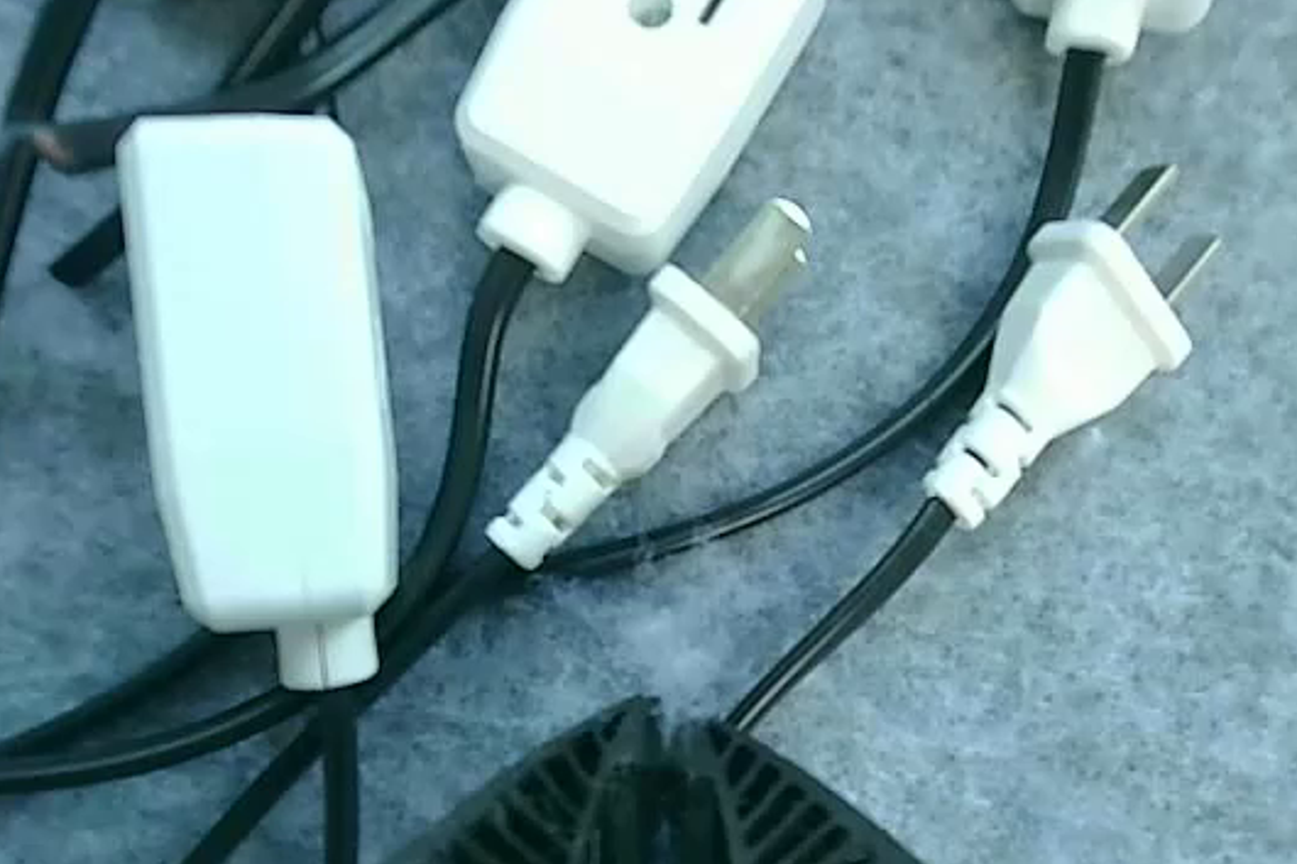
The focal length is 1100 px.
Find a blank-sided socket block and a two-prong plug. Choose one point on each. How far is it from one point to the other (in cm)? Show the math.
Blank-sided socket block: pixel (250, 390), depth ≈ 10.8 cm
Two-prong plug: pixel (1080, 316), depth ≈ 13.5 cm
Offset in the image plane ≈ 9.0 cm
Depth offset = 13.5 - 10.8 = 2.7 cm
Straight-line distance = √(offset in the image plane² + depth offset²) = √(9.0² + 2.7²) = 9.4 cm
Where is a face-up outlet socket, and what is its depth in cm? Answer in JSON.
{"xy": [649, 59], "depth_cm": 12.8}
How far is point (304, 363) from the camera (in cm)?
10.9
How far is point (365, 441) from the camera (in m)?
0.111
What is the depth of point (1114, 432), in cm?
15.0
